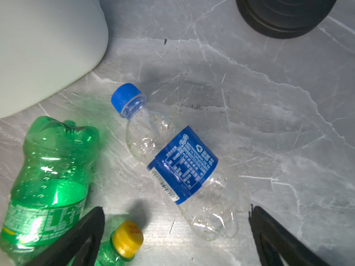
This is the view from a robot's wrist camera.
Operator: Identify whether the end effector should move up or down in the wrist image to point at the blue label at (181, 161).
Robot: up
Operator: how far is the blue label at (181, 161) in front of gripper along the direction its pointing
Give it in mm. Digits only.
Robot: 37
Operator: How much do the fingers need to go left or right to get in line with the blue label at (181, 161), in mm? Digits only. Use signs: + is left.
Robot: -5
